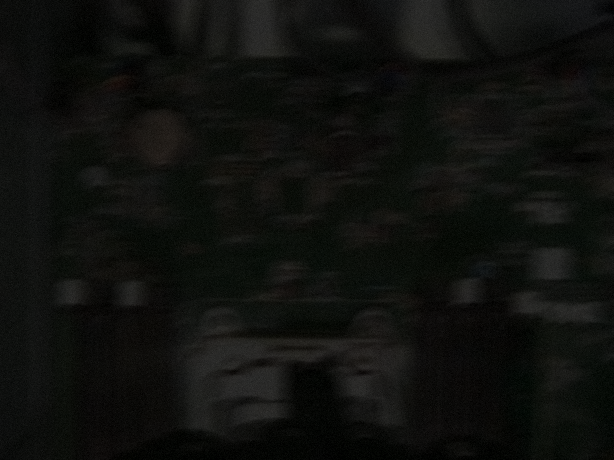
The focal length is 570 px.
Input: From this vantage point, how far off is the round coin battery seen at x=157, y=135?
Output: roughly 20.3 centimetres
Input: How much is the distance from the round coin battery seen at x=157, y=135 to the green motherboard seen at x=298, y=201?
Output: roughly 5.7 centimetres
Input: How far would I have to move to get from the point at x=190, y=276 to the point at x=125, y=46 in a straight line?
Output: roughly 9.6 centimetres
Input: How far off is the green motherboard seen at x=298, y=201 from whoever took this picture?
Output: roughly 21.3 centimetres
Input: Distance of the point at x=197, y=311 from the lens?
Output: roughly 21.5 centimetres
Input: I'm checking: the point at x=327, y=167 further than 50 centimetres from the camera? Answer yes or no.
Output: no
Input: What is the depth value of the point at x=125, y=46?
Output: roughly 22.1 centimetres
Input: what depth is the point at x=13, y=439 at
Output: roughly 18.8 centimetres
